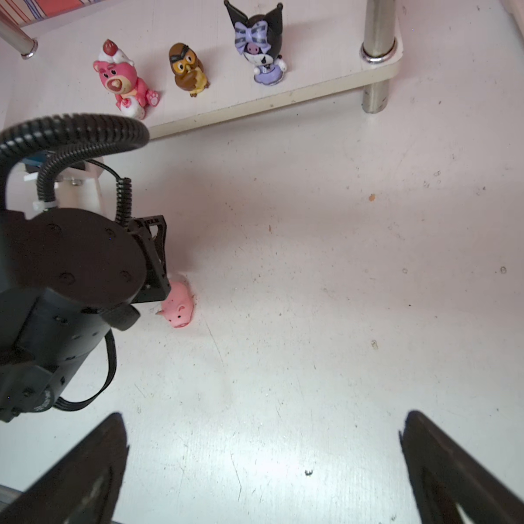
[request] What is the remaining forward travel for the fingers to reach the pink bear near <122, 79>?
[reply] Still 283 mm.
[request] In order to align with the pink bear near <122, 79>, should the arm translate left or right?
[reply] I'm going with left.
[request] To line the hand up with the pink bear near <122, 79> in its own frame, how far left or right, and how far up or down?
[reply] It's 146 mm left and 109 mm up.
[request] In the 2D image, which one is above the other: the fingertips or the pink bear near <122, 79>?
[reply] In the 2D image, the pink bear near <122, 79> is above the fingertips.
